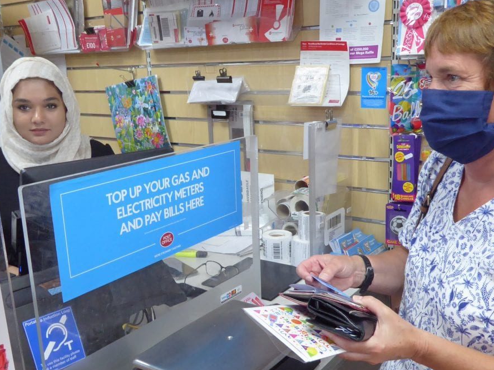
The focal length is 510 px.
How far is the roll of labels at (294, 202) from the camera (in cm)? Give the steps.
Edges: (275, 212), (308, 196)
Actual span across the view ≈ 16.3 cm
Apparent span = √((308 - 275)² + (212 - 196)²) = 37 px
Depth = focal length × actual span / apparent span = 510 × 16.3 / 37 = 224.7 cm
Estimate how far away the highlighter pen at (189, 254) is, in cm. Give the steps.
Edges: (175, 254), (207, 254)
Actual span across the view ≈ 10.0 cm
Apparent span = 207 - 175 = 32 px
Depth = focal length × actual span / apparent span = 510 × 10.0 / 32 = 159.4 cm
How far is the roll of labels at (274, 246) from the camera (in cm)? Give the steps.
Edges: (276, 229), (276, 262)
Actual span across the view ≈ 13.8 cm
Apparent span = 262 - 229 = 33 px
Depth = focal length × actual span / apparent span = 510 × 13.8 / 33 = 213.3 cm
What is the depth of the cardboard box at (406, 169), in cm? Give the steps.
Edges: (408, 133), (404, 204)
Actual span across the view ≈ 28.9 cm
Apparent span = √((408 - 404)² + (204 - 133)²) = 71 px
Depth = focal length × actual span / apparent span = 510 × 28.9 / 71 = 207.6 cm
